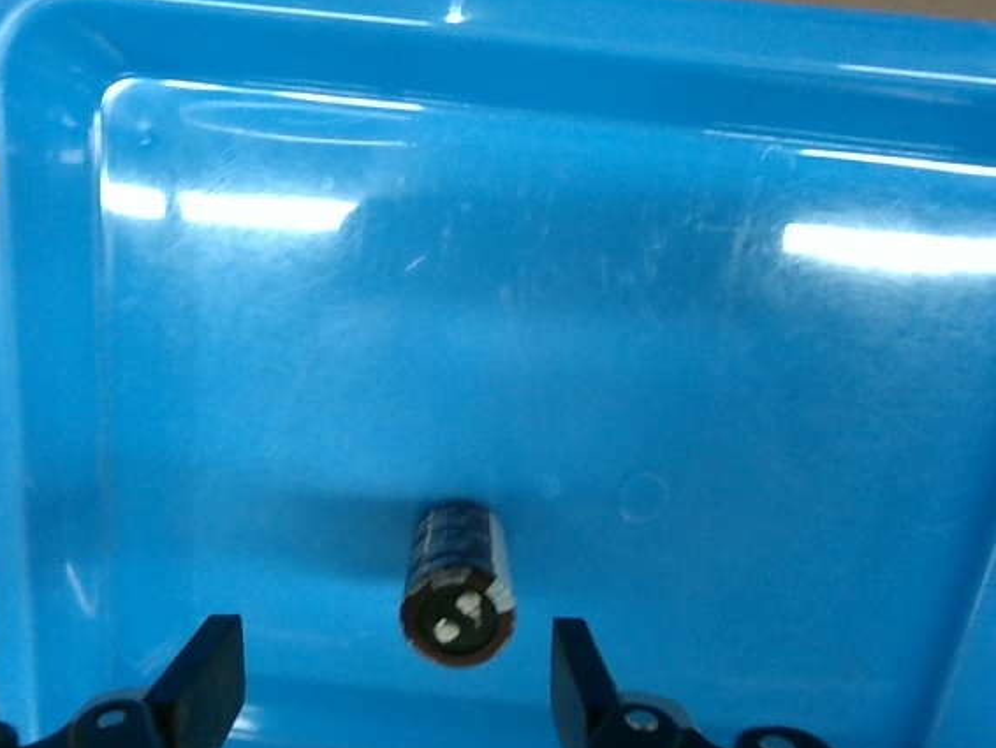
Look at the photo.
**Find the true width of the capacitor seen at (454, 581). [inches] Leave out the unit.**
1.1

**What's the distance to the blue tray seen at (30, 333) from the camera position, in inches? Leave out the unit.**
7.3

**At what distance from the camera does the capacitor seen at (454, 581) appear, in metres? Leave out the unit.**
0.174

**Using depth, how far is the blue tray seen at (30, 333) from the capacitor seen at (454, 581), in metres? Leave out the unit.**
0.133

